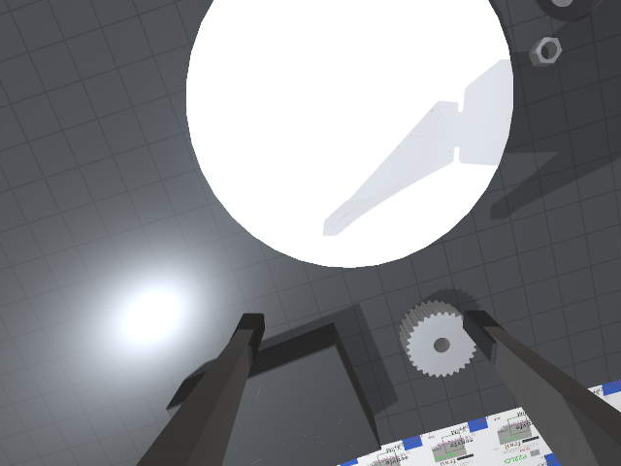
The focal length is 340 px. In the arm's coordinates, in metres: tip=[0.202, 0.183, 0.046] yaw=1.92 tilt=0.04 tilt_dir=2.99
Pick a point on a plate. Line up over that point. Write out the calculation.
Plate: at (349, 120)
Going straight down, the gripper lands at: (347, 269)
Error right in the picture ≈ 0.001 m
Error up in the picture ≈ 0.090 m
Picture right, in the arm's axes = (cos(yaw), sin(yaw)) = (cos(1.92), sin(1.92)) = (-0.342, 0.940)
Picture up, in the arm's axes = (-sin(yaw), cos(yaw)) = (-0.940, -0.342)
Move = error right × picture right + error up × picture up = 0.001 × (-0.342, 0.940) + 0.090 × (-0.940, -0.342) = (-0.085, -0.030) m
New position = tip + move = (0.202, 0.183) + (-0.085, -0.030) = (0.117, 0.153) m
Distance to move = √((-0.085)² + (-0.030)²) = 0.090 m
Lined up to begin with (within 0.02 m)? 0.090 ≥ 0.02, so no
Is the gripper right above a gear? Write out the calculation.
Gear: at (431, 328)
Going straight down, the gripper lands at: (347, 269)
Error right in the picture ≈ 0.048 m
Error up in the picture ≈ -0.031 m
Picture right, in the arm's axes = (cos(yaw), sin(yaw)) = (cos(1.92), sin(1.92)) = (-0.342, 0.940)
Picture up, in the arm's axes = (-sin(yaw), cos(yaw)) = (-0.940, -0.342)
Move = error right × picture right + error up × picture up = 0.048 × (-0.342, 0.940) + (-0.031) × (-0.940, -0.342) = (0.013, 0.056) m
New position = tip + move = (0.202, 0.183) + (0.013, 0.056) = (0.215, 0.239) m
Distance to move = √(0.013² + 0.056²) = 0.057 m
Lined up (within 0.02 m)? 0.057 ≥ 0.02, so no
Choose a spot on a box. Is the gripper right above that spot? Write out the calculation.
Box: at (298, 406)
Going straight down, the gripper lands at: (347, 269)
Error right in the picture ≈ -0.032 m
Error up in the picture ≈ -0.073 m
Picture right, in the arm's axes = (cos(yaw), sin(yaw)) = (cos(1.92), sin(1.92)) = (-0.342, 0.940)
Picture up, in the arm's axes = (-sin(yaw), cos(yaw)) = (-0.940, -0.342)
Move = error right × picture right + error up × picture up = -0.032 × (-0.342, 0.940) + (-0.073) × (-0.940, -0.342) = (0.080, -0.005) m
New position = tip + move = (0.202, 0.183) + (0.080, -0.005) = (0.282, 0.178) m
Distance to move = √(0.080² + (-0.005)²) = 0.080 m
Lined up (within 0.02 m)? 0.080 ≥ 0.02, so no
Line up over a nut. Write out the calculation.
Nut: at (552, 50)
Going straight down, the gripper lands at: (347, 269)
Error right in the picture ≈ 0.115 m
Error up in the picture ≈ 0.126 m
Picture right, in the arm's axes = (cos(yaw), sin(yaw)) = (cos(1.92), sin(1.92)) = (-0.342, 0.940)
Picture up, in the arm's axes = (-sin(yaw), cos(yaw)) = (-0.940, -0.342)
Move = error right × picture right + error up × picture up = 0.115 × (-0.342, 0.940) + 0.126 × (-0.940, -0.342) = (-0.158, 0.065) m
New position = tip + move = (0.202, 0.183) + (-0.158, 0.065) = (0.044, 0.248) m
Distance to move = √((-0.158)² + 0.065²) = 0.171 m
Lined up to begin with (within 0.02 m)? 0.171 ≥ 0.02, so no
